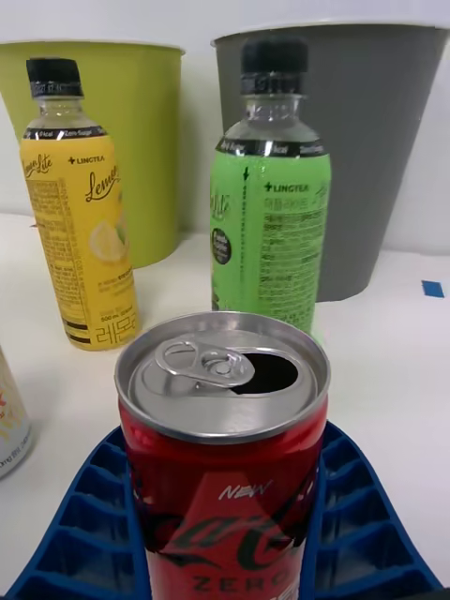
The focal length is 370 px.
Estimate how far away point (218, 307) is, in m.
0.214
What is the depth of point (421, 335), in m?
0.325
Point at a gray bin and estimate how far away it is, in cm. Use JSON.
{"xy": [369, 100], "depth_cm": 27.3}
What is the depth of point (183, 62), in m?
0.451
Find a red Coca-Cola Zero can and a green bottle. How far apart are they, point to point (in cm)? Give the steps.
Red Coca-Cola Zero can: pixel (224, 442), depth ≈ 8.6 cm
Green bottle: pixel (271, 186), depth ≈ 16.6 cm
Offset in the image plane ≈ 8.8 cm
Depth offset = 16.6 - 8.6 = 8.0 cm
Total distance = √(offset in the image plane² + depth offset²) = √(8.8² + 8.0²) = 11.9 cm
